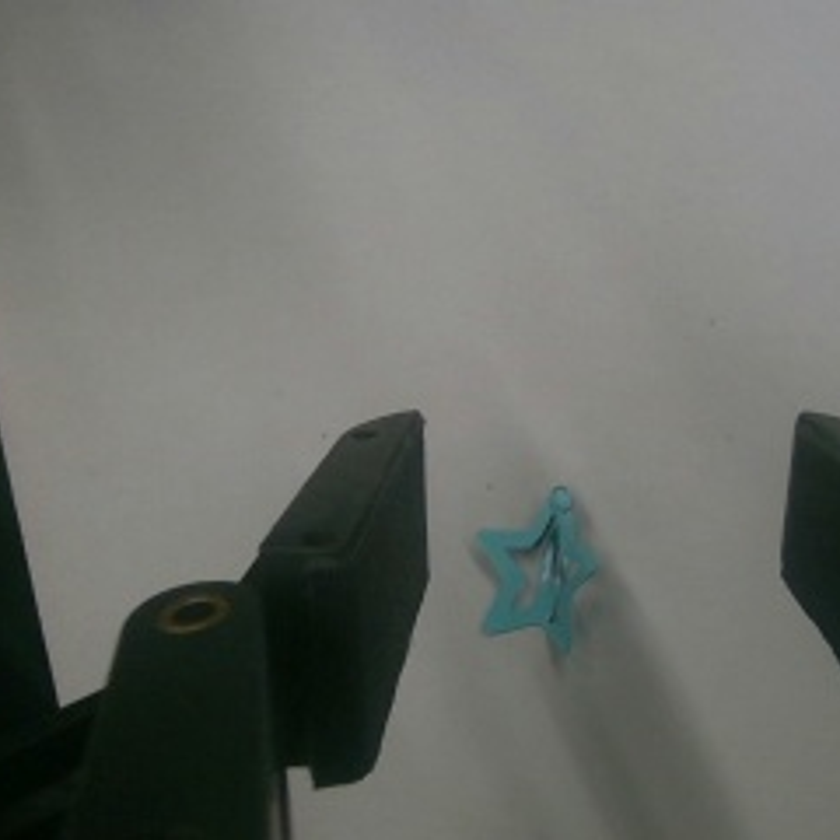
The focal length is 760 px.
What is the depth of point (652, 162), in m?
0.184
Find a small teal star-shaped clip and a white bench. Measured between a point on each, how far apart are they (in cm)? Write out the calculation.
Small teal star-shaped clip: at (540, 586), depth ≈ 14.7 cm
White bench: at (663, 211), depth ≈ 17.8 cm
Difference in the image plane ≈ 8.6 cm
Depth difference = 17.8 - 14.7 = 3.1 cm
Distance = √(difference in the image plane² + depth difference²) = √(8.6² + 3.1²) = 9.1 cm
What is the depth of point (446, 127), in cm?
19.1
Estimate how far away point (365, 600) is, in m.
0.071
